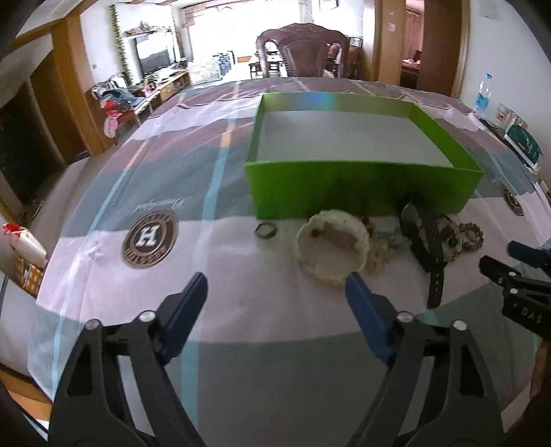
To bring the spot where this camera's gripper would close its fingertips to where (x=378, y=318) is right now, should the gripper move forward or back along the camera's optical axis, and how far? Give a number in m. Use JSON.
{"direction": "back", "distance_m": 0.062}

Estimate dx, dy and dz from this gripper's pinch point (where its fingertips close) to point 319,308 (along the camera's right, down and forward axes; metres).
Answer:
(0.036, 0.040, 0.030)

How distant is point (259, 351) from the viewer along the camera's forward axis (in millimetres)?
140

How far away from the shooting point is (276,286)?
17.6 centimetres

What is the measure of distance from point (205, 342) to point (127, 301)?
0.323 ft

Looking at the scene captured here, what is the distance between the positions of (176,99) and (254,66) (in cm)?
318.1

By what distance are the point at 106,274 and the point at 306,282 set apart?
22.7 centimetres

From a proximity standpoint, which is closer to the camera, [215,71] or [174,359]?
[174,359]

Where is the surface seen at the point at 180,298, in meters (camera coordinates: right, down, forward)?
(-0.042, 0.035, 0.081)

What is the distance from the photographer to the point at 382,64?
1.54 m

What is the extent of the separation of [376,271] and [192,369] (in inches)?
7.15

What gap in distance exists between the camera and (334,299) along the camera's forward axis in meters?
0.16

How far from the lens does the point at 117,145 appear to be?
2269mm

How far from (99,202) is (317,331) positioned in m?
0.38

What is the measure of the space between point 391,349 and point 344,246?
0.476 feet

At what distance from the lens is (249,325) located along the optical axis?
155mm

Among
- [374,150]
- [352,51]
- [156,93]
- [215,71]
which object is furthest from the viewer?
[215,71]

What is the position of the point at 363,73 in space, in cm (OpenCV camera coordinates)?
(101.4, -169.1, 188.5)

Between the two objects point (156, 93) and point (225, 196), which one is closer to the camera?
point (225, 196)

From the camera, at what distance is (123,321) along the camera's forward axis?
0.15m

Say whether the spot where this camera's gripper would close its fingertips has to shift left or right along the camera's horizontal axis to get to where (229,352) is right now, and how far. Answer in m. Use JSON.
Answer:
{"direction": "left", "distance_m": 0.036}

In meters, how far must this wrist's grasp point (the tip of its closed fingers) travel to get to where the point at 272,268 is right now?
0.06

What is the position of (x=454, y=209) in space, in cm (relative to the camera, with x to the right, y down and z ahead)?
(23.4, -1.1, 20.4)

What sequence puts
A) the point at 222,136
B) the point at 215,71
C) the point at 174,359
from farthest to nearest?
the point at 215,71, the point at 222,136, the point at 174,359

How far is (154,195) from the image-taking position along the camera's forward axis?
0.27 meters

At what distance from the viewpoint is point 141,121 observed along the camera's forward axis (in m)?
2.53

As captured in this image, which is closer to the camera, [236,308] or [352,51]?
[236,308]
